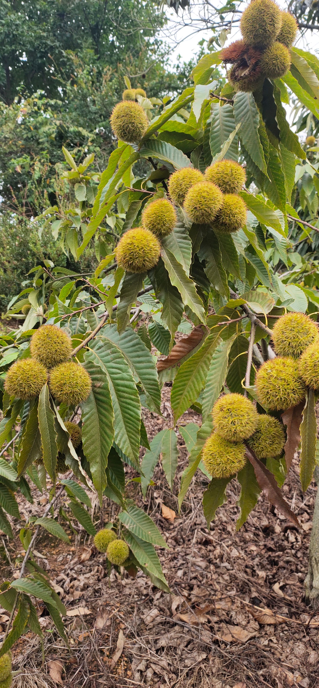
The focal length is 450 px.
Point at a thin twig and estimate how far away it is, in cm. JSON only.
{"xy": [249, 356], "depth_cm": 55.1}
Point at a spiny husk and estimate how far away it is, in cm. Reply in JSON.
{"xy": [280, 384], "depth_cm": 51.0}
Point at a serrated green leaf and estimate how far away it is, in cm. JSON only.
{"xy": [98, 424], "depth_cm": 58.5}
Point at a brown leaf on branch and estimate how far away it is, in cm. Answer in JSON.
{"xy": [271, 487], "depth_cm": 51.5}
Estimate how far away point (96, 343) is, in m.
0.656
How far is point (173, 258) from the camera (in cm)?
61.0
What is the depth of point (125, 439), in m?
0.610
